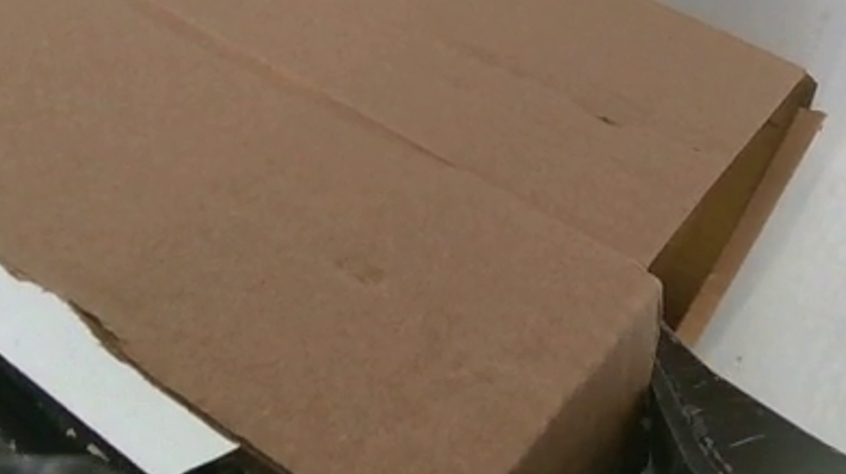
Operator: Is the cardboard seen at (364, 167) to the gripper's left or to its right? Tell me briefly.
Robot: Left.
